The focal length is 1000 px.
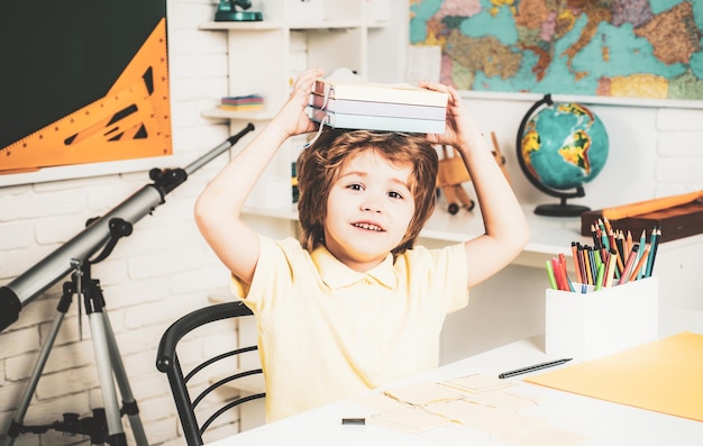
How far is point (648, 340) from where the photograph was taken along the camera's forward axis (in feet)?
5.28

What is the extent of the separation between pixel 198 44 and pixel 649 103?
129cm

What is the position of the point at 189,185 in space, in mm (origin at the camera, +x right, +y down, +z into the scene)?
(-485, -111, 2984)

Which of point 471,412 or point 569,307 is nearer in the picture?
point 471,412

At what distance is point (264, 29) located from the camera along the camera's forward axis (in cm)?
293

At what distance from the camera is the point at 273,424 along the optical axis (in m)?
1.23

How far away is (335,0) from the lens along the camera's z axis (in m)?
3.14

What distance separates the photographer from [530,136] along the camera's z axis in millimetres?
2680

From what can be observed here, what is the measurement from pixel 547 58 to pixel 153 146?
3.77 ft

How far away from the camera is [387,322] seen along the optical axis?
5.19 feet

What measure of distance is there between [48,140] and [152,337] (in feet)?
2.21

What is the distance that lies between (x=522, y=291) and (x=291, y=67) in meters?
1.12

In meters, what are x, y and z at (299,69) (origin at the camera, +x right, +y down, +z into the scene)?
(-0.17, -0.50, 3.25)

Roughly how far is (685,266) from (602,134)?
0.44m

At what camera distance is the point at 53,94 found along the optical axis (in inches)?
102

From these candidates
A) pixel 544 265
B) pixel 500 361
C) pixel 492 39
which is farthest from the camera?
pixel 492 39

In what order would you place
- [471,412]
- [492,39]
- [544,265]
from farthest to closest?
[492,39] → [544,265] → [471,412]

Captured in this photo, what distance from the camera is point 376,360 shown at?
1558 mm

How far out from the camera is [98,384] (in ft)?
9.18

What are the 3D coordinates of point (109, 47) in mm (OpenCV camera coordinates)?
(-653, -473, 2695)

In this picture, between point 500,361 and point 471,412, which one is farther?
point 500,361

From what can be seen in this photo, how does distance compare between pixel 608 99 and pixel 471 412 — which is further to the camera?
pixel 608 99

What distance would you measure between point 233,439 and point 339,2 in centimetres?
218
